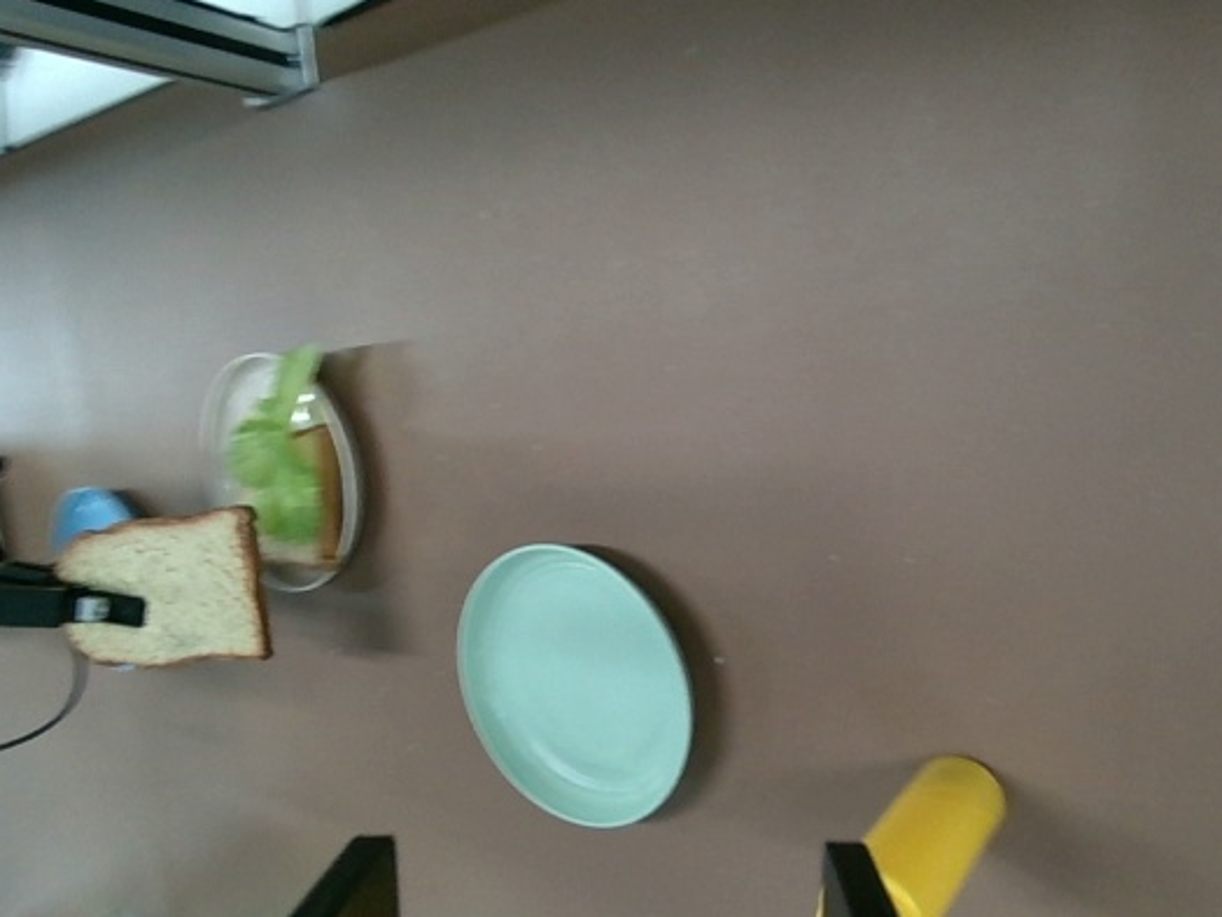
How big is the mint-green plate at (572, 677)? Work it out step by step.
Actual span ~ 19.9 cm
Opposite edges: (509, 553), (641, 818)
Span in pixels = sqrt((641 - 509)**2 + (818 - 553)**2) = 296 px
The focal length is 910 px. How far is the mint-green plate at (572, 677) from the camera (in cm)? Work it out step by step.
Depth = focal length * actual span / span in pixels = 910 * 19.9 / 296 = 61.2 cm
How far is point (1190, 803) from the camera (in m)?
0.427
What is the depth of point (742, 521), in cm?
53.5
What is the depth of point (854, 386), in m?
0.480
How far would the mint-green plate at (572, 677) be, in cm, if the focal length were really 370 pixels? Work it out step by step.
Depth = focal length * actual span / span in pixels = 370 * 19.9 / 296 = 24.9 cm
